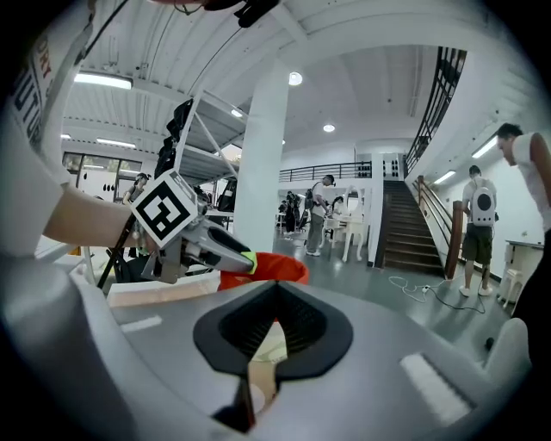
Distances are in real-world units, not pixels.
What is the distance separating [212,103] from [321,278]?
87.90 inches

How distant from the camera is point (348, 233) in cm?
221.6

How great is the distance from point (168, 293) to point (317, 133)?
7800mm

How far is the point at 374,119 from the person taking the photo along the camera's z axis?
13.656 ft

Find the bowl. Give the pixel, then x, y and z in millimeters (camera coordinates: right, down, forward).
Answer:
(280, 267), at (4, 136, 332)

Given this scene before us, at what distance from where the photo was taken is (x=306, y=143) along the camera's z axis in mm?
6702

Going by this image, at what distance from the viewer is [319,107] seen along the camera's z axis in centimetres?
436.9

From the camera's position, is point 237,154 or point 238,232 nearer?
point 238,232

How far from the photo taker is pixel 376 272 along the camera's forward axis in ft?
5.538

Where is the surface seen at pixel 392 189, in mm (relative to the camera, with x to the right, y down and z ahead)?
(4421, -1073, 4055)

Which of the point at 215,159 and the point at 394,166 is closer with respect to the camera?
the point at 215,159

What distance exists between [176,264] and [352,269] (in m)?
2.371

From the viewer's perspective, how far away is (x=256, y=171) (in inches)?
35.21

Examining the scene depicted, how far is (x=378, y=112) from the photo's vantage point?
3.689 metres

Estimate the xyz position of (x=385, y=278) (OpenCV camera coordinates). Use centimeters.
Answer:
(155.0, 90.3, 146.8)

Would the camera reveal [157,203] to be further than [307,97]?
No

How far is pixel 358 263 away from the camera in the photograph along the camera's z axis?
6.920 ft

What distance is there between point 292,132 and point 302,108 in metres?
1.765
